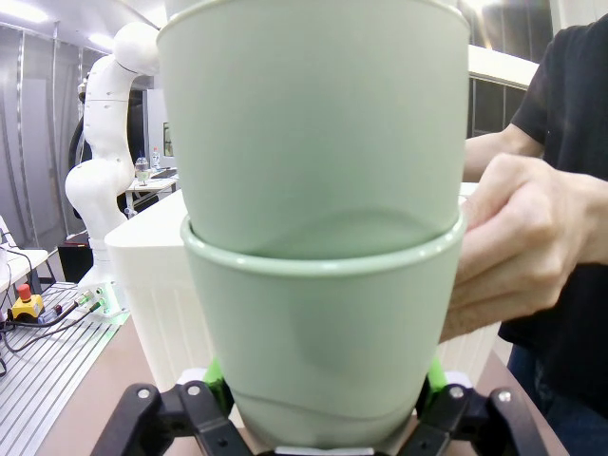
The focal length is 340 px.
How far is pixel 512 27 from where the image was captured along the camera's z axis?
170.91 inches

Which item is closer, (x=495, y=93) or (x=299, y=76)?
(x=299, y=76)

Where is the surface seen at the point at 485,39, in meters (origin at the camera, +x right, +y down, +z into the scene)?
(3.179, -3.523, 4.642)

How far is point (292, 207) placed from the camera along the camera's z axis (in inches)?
2.39

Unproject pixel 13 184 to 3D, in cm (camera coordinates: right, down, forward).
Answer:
(-315.2, -61.0, 271.7)

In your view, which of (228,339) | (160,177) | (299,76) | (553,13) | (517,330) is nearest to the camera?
(299,76)

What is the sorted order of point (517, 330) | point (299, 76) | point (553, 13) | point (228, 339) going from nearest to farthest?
point (299, 76) → point (228, 339) → point (517, 330) → point (553, 13)

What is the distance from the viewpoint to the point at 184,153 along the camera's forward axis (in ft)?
0.22

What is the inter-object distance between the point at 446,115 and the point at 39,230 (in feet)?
14.87

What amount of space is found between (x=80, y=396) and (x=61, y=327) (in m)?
0.49

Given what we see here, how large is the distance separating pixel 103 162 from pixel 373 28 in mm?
818

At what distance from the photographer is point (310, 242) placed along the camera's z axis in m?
0.06

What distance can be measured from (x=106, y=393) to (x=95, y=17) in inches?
176.49

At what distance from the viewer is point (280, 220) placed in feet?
0.20

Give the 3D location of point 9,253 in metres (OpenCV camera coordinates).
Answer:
(-0.976, 0.040, 0.829)

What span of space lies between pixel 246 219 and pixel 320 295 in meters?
0.02

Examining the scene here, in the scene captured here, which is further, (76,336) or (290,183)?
(76,336)

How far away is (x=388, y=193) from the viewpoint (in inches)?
2.38

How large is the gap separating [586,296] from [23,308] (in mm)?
1208

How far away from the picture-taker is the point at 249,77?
5.2cm

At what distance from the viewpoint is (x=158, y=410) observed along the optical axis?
87mm

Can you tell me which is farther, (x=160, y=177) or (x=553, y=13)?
(x=553, y=13)

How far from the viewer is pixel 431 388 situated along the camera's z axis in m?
0.10
